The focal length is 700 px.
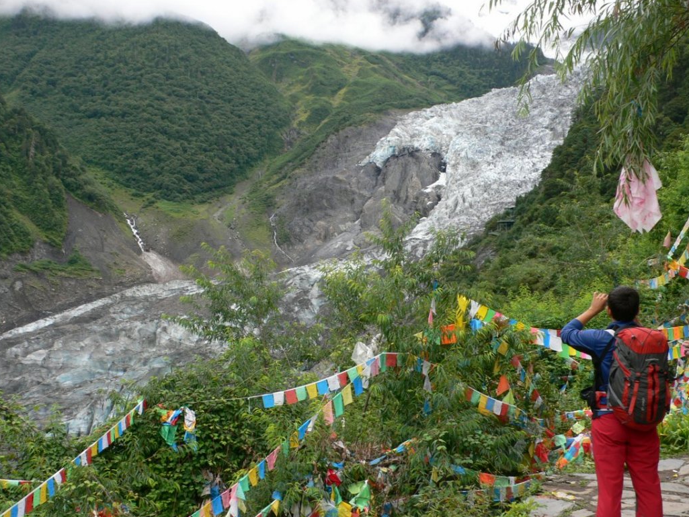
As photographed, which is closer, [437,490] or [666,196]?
[437,490]

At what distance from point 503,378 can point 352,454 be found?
135 centimetres

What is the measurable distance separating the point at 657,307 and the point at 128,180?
206ft

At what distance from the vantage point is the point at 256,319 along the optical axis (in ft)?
49.7

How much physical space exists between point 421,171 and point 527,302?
153 ft

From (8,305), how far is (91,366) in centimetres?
1053

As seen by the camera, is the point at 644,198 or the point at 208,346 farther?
the point at 208,346

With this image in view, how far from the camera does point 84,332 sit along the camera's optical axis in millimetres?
34336

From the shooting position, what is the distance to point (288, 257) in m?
56.7

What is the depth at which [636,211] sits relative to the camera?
4780 mm

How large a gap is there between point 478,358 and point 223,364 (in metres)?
3.79

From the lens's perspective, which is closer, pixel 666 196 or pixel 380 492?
pixel 380 492

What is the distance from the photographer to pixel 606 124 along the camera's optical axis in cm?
454

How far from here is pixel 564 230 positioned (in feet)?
67.5

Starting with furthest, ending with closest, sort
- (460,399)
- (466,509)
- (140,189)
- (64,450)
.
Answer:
(140,189) > (64,450) > (460,399) > (466,509)

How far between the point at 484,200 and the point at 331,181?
16.5 metres

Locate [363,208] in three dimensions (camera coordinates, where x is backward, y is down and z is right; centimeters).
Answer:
(-5932, -421, 161)

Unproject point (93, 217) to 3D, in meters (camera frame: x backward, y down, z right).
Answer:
(-51.88, -3.13, -19.10)

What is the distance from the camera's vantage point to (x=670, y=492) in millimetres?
4491

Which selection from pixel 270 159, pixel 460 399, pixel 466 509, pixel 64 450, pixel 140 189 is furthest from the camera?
pixel 270 159

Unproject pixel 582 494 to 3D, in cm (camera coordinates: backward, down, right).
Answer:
(-462, 153, 154)

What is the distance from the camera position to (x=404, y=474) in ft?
15.9

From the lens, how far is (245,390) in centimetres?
691
